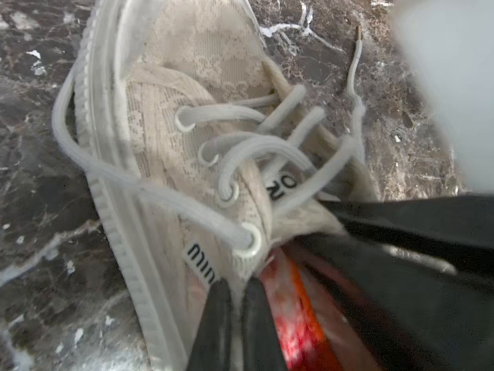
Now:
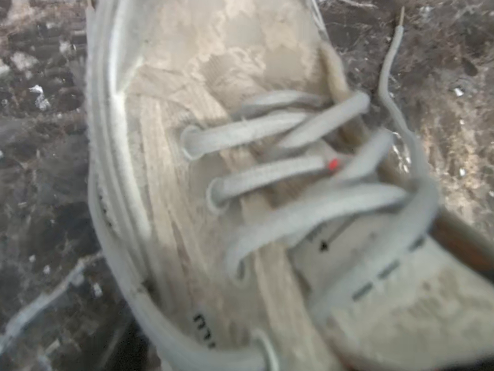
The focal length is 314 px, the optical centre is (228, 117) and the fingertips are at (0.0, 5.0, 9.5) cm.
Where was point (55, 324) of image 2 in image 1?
[22, 298]
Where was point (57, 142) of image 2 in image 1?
[48, 112]
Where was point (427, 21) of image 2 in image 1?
[381, 74]
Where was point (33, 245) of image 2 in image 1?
[9, 212]
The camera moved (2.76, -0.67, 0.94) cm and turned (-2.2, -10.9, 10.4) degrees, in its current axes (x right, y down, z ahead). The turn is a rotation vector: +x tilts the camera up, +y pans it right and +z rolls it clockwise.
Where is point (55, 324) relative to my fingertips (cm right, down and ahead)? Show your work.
In image 1: (22, 298)
Lens distortion: small
Without the rotation = (22, 298) rotated by (2.2, 10.9, -10.4) degrees = (132, 293)
Shift in x = 132 - 55 = 77 px
Pixels from centre = 132 - 228 = -96 px
Depth = (focal length * move right - pixels from centre * move ahead) / shift = (314 * 2.76 - (-96) * 0.94) / 77 = (866.64 - (-90.24)) / 77 = 956.88 / 77 = 12.4 cm
Right of the camera: about -6.8 cm
Down from the camera: about 7.7 cm
From the fingertips = (right, down, depth) - fingertips = (-6.8, 7.7, 12.4) - (0.0, 5.0, 9.5) = (-6.8, 2.7, 2.9) cm
Is that point where the fingertips would close? no
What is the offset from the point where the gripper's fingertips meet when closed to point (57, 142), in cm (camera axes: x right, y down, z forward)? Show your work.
In image 1: (48, 112)
Lens distortion: small
Without the rotation = (48, 112) rotated by (2.2, 10.9, -10.4) degrees = (121, 126)
Shift in x = 121 - 57 = 64 px
Pixels from centre = 121 - 228 = -107 px
Depth = (focal length * move right - pixels from centre * move ahead) / shift = (314 * 2.76 - (-107) * 0.94) / 64 = (866.64 - (-100.58)) / 64 = 967.22 / 64 = 15.1 cm
Right of the camera = (x - centre x) * depth / focal length = (57 - 228) * 15.1 / 314 = -8.2 cm
Down from the camera = (y - centre y) * depth / focal length = (142 - 117) * 15.1 / 314 = 1.2 cm
From the fingertips = (right, down, depth) - fingertips = (-8.2, 1.2, 15.1) - (0.0, 5.0, 9.5) = (-8.2, -3.8, 5.6) cm
Is that point where the fingertips would close? no
